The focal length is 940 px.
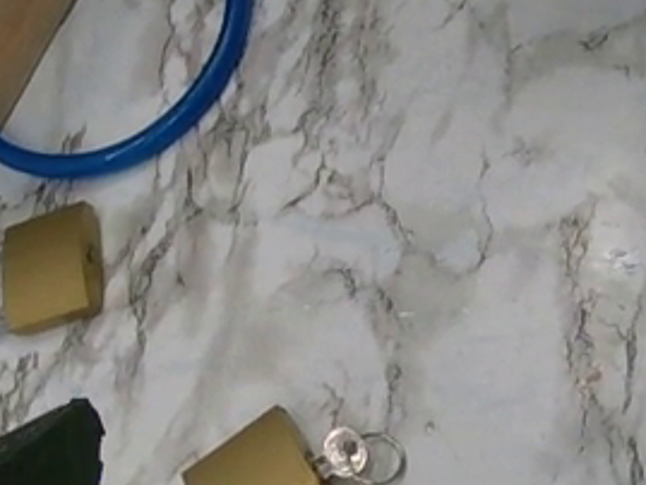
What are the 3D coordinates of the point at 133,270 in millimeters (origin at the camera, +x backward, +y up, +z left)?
(-459, -14, 89)

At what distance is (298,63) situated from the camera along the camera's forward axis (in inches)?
18.62

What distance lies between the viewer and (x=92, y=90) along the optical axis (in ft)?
1.698

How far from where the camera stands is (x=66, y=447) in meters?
0.139

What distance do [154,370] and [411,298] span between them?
0.123 meters

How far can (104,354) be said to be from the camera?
1.460ft

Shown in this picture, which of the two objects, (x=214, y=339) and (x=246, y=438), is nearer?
(x=246, y=438)

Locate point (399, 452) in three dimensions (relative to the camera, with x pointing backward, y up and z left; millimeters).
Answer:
(-371, -84, -31)

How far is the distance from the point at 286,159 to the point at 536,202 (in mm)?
123

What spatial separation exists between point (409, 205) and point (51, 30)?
245mm

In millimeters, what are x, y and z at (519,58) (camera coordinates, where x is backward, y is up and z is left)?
(-426, 83, -89)

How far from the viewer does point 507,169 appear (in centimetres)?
40.6

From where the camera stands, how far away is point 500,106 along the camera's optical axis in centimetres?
42.0

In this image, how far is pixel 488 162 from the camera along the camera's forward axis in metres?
0.411

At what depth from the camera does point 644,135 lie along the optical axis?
38.8cm

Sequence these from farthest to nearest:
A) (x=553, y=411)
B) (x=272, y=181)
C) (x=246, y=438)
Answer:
(x=272, y=181)
(x=246, y=438)
(x=553, y=411)

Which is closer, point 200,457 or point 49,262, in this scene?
point 200,457

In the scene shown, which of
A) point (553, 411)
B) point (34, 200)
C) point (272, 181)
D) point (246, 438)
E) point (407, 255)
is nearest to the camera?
point (553, 411)

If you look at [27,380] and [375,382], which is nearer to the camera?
[375,382]

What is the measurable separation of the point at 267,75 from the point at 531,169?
14.7cm

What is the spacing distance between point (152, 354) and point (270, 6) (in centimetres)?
18.8

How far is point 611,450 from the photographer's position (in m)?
0.341

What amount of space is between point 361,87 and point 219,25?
0.095 meters
